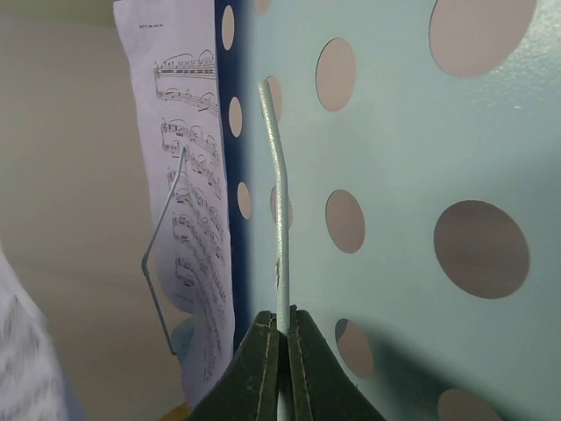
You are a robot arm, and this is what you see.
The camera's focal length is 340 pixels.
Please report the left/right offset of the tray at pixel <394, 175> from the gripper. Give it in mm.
28 to the right
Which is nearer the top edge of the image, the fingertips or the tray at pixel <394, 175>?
the tray at pixel <394, 175>
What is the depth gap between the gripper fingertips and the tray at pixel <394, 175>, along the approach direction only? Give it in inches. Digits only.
0.4
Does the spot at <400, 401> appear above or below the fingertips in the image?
below
